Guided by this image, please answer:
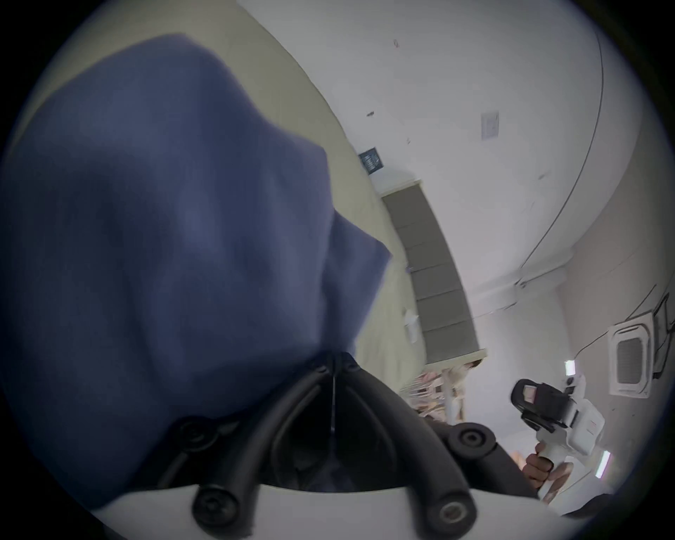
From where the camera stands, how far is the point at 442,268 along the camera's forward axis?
37.82 inches

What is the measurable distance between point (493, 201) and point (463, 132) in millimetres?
924

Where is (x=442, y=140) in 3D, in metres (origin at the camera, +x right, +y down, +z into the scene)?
(0.681, -0.848, 0.998)

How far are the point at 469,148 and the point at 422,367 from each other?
4.674ft

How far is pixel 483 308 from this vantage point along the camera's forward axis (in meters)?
3.663

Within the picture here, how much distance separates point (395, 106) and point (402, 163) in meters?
0.418

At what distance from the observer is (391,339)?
16.97 inches

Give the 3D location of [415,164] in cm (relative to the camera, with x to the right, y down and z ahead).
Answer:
(53.1, -73.4, 117.9)

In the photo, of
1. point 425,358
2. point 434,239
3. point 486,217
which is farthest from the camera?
point 486,217

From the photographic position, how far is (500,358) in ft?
9.996

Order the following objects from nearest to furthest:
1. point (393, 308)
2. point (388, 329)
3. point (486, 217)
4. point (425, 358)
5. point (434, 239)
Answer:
point (388, 329) → point (393, 308) → point (425, 358) → point (434, 239) → point (486, 217)

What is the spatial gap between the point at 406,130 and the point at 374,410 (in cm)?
132.2

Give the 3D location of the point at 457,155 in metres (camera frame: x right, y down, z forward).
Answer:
(0.842, -0.817, 1.090)

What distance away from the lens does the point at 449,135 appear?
37.67 inches

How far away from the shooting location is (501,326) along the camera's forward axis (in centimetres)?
331.4

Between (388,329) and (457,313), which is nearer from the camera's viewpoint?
(388,329)

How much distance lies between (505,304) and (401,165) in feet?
14.104

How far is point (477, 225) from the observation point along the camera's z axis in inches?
71.39

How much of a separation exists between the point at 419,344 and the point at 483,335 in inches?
157.34

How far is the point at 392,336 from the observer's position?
0.437 meters

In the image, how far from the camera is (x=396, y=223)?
3.889 ft

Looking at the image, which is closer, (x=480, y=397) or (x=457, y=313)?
(x=457, y=313)
